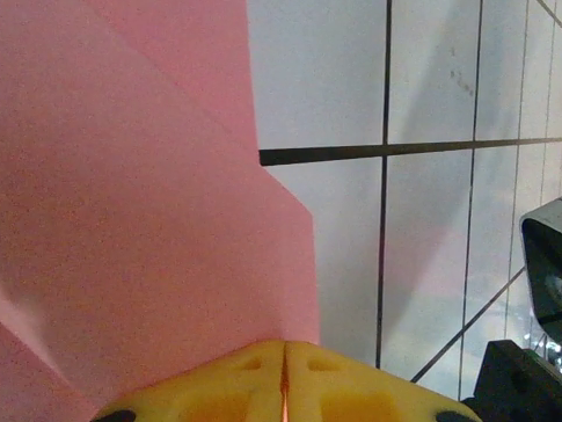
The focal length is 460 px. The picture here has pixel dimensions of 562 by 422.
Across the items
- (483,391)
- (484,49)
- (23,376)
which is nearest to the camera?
(23,376)

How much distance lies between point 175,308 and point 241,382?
0.65 inches

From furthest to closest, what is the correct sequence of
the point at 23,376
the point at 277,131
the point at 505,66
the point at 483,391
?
the point at 505,66, the point at 483,391, the point at 277,131, the point at 23,376

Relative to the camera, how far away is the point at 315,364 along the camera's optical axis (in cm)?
8.1

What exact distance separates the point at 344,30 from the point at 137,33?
0.072 meters

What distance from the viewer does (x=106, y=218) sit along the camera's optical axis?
69 millimetres

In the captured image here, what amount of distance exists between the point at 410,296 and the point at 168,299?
13.4 centimetres

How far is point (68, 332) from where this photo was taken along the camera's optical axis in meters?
0.068

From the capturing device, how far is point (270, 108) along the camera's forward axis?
109 mm

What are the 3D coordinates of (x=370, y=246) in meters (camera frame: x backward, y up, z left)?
(-0.157, -0.012, -0.030)

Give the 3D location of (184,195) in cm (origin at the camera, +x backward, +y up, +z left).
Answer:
(-7.9, 0.3, 1.7)

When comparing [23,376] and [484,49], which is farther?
[484,49]

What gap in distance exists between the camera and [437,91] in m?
0.189

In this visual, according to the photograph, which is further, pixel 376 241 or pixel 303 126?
pixel 376 241

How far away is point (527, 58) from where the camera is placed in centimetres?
30.8

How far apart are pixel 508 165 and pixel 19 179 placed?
0.297 metres

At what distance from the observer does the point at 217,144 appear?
8.3cm

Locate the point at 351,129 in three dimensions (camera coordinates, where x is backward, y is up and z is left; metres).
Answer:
(-0.139, 0.025, -0.022)

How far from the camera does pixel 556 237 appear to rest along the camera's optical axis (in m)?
0.108

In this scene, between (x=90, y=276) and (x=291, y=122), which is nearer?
(x=90, y=276)

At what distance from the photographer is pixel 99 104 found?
0.221ft

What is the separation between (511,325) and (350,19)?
0.303 m

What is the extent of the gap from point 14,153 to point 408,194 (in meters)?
0.144
